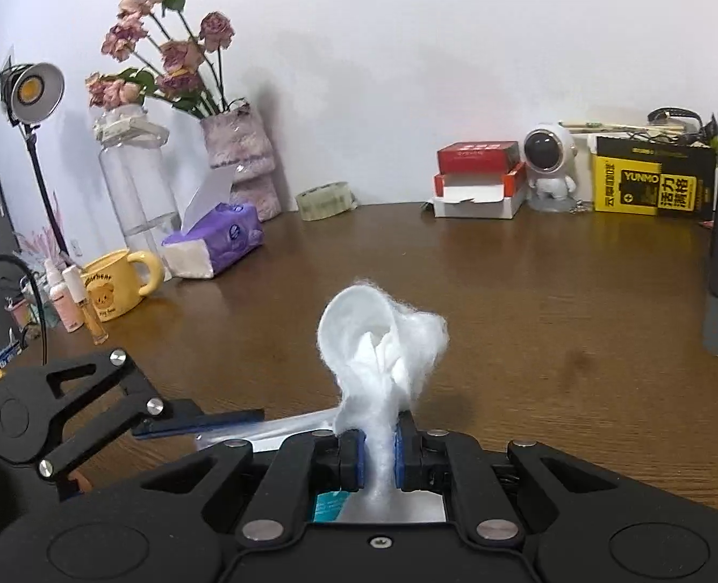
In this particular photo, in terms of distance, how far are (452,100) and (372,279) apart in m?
0.381

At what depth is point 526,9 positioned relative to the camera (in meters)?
0.466

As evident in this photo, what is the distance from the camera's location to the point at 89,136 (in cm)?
112.3

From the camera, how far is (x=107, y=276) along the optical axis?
1.606 ft

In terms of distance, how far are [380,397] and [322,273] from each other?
1.213 feet

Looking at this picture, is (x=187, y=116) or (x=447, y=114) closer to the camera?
(x=447, y=114)

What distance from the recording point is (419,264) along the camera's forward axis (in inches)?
17.73

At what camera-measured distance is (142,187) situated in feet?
1.832

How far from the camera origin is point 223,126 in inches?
27.05

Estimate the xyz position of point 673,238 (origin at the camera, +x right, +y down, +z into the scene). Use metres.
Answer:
(0.395, -0.076, 0.389)

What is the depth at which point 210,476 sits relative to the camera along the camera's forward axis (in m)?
0.068

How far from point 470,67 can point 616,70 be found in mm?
239

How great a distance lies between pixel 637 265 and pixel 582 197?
238mm

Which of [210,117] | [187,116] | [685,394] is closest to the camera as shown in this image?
[685,394]

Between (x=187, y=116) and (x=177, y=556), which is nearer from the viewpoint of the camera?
(x=177, y=556)

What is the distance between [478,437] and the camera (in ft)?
0.697

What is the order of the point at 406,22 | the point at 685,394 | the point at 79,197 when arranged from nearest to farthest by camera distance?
the point at 685,394, the point at 406,22, the point at 79,197

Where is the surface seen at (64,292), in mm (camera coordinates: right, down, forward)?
(-445, -8, 483)

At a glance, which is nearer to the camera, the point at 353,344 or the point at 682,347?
the point at 353,344

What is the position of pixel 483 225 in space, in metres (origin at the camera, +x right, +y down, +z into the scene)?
(0.170, -0.093, 0.529)

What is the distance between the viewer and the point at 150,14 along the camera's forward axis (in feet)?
1.809

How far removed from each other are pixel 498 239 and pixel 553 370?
10.15 inches

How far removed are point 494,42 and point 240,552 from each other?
68.7cm
